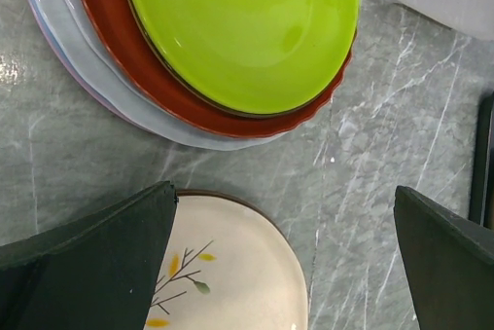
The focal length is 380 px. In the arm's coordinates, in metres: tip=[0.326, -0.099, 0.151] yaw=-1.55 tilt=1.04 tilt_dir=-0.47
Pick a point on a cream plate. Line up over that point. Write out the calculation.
Cream plate: pixel (228, 315)
Going straight down, the gripper lands at: (161, 169)
Offset right in the picture ≈ 0.039 m
Offset up in the picture ≈ -0.103 m
Picture right, in the arm's axes = (cos(yaw), sin(yaw)) = (cos(-1.55), sin(-1.55)) = (0.021, -1.000)
Picture up, in the arm's axes = (-sin(yaw), cos(yaw)) = (1.000, 0.021)
Move = offset right × picture right + offset up × picture up = 0.039 × (0.021, -1.000) + (-0.103) × (1.000, 0.021) = (-0.102, -0.041) m
New position = tip + move = (0.326, -0.099) + (-0.102, -0.041) = (0.224, -0.140) m
Distance to move = √((-0.102)² + (-0.041)²) = 0.110 m
Lined up already (within 0.02 m)? 0.110 ≥ 0.02, so no
